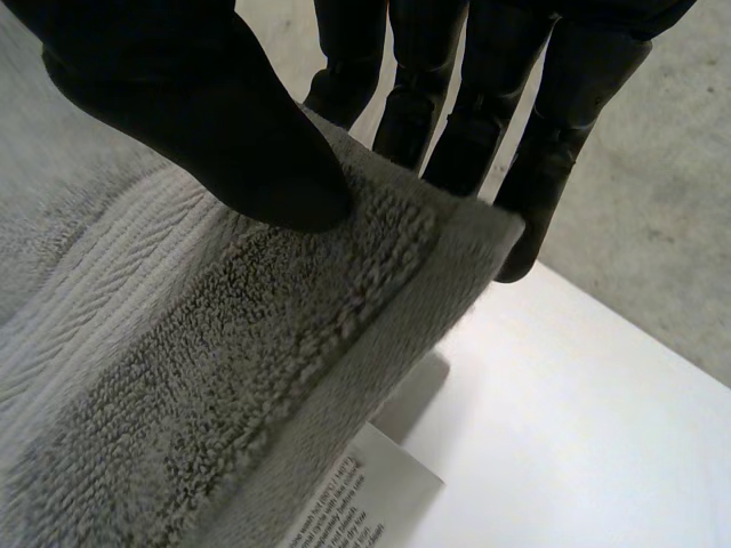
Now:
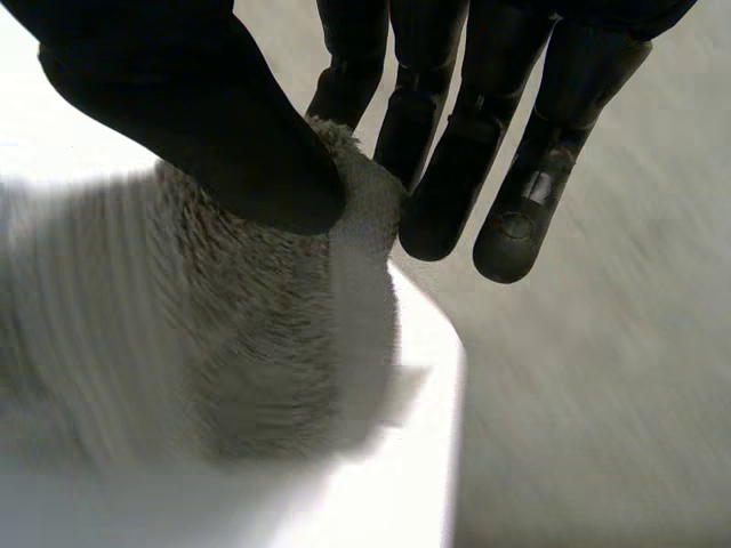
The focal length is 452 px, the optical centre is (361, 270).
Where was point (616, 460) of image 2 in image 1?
out of view
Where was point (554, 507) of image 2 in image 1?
out of view
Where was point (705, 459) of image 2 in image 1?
out of view
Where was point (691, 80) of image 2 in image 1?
out of view
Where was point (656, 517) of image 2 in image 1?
out of view
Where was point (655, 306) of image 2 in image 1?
out of view
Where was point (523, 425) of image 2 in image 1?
out of view
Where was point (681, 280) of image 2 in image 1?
out of view
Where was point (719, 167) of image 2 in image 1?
out of view
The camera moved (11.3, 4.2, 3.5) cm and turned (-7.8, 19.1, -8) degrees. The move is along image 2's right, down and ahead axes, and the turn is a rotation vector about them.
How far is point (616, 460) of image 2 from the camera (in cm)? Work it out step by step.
In image 1: out of view, so can't triangulate
Depth by eye ≈ 60.8 cm
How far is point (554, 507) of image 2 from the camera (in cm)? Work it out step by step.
In image 1: out of view, so can't triangulate
Depth by eye ≈ 64.0 cm
